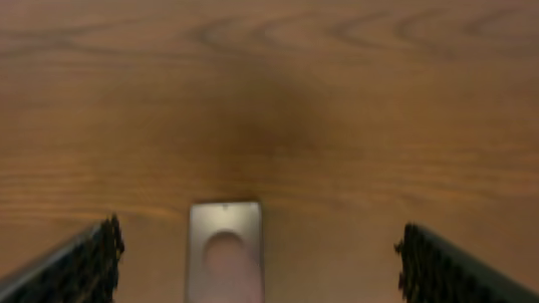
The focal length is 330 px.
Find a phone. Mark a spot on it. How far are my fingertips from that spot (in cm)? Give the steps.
Where the fingertips would meet: pixel (264, 242), depth ≈ 9.5 cm
Phone: pixel (226, 233), depth ≈ 35.2 cm
Forward = object depth - fingertip depth = 35.2 - 9.5 = 25.7 cm
Right of the fingertips ≈ -4.4 cm
Down from the fingertips ≈ 8.1 cm
Straight-line distance = sqrt(forward^2 + right^2 + down^2) = sqrt(25.7^2 + (-4.4)^2 + 8.1^2) = 27.3 cm
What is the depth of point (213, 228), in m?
0.35
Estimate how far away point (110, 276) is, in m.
0.09
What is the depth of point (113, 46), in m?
0.47
